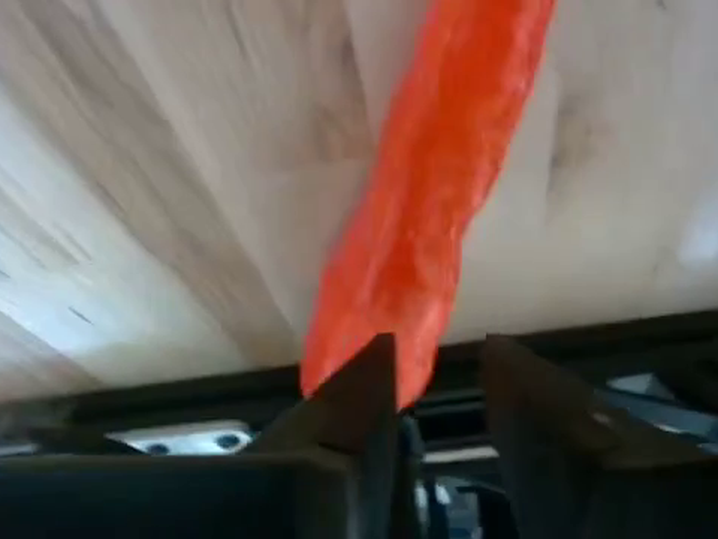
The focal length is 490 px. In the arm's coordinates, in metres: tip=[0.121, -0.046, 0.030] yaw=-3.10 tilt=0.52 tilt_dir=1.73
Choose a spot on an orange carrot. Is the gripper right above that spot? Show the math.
Orange carrot: pixel (436, 180)
Spot straight below the gripper: (434, 318)
Offset right in the image ≈ 0.000 m
Offset up in the image ≈ 0.030 m
Image right, in the arm's axes = (cos(yaw), sin(yaw)) = (cos(-3.10), sin(-3.10)) = (-0.999, -0.042)
Image up, in the arm's axes = (-sin(yaw), cos(yaw)) = (0.042, -0.999)
Move = offset right × image right + offset up × image up = 0.000 × (-0.999, -0.042) + 0.030 × (0.042, -0.999) = (0.001, -0.030) m
New position = tip + move = (0.121, -0.046) + (0.001, -0.030) = (0.122, -0.076) m
Distance to move = √(0.001² + (-0.030)²) = 0.030 m
Lined up (within 0.02 m)? 0.030 ≥ 0.02, so no
